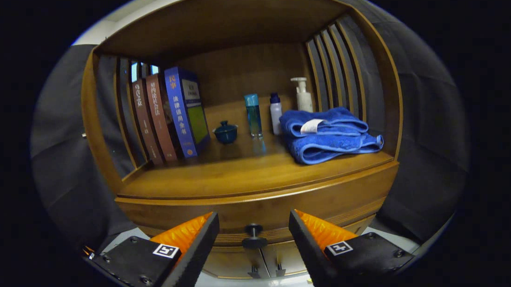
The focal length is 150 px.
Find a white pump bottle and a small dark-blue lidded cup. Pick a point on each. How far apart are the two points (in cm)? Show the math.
White pump bottle: pixel (302, 95), depth: about 41.9 cm
Small dark-blue lidded cup: pixel (225, 132), depth: about 41.2 cm
Offset in the image plane: about 26.5 cm
Depth offset = 41.9 - 41.2 = 0.7 cm
Distance = sqrt(offset in the image plane^2 + depth offset^2) = sqrt(26.5^2 + 0.7^2) = 26.5 cm
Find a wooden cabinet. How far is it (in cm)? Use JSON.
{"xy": [249, 197], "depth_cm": 18.3}
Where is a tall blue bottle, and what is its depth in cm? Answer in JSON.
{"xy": [253, 114], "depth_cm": 42.7}
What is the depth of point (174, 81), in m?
0.308
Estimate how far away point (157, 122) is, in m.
0.337
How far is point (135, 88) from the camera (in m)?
0.283
